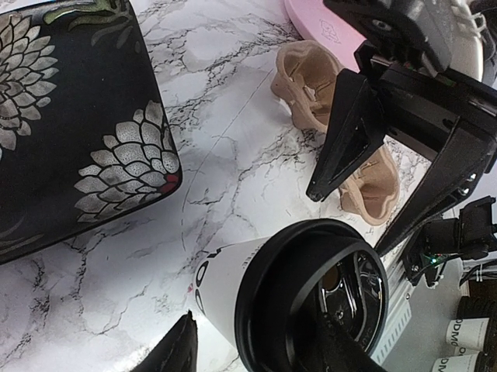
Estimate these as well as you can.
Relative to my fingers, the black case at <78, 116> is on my left.
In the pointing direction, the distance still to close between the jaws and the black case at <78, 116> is 101mm.
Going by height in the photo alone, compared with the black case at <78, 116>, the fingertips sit lower.
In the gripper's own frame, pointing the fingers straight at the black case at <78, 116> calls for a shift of 128mm to the left and 71mm up.
